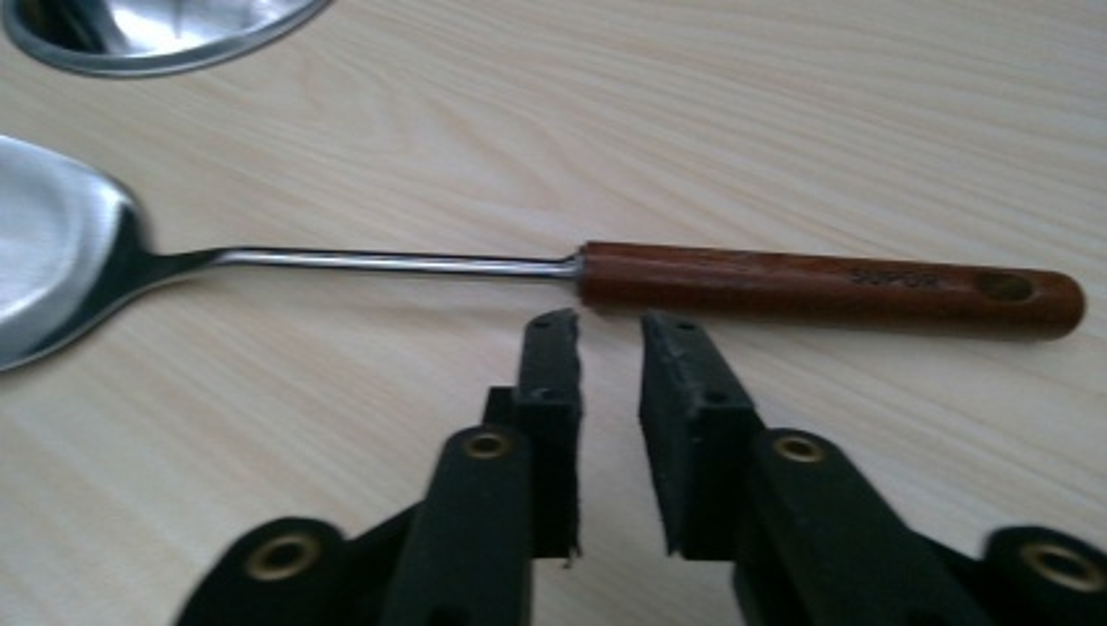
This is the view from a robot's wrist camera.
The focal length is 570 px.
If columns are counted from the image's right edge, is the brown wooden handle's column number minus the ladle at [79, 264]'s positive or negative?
Negative.
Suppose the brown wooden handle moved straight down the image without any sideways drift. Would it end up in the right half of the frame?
Yes.
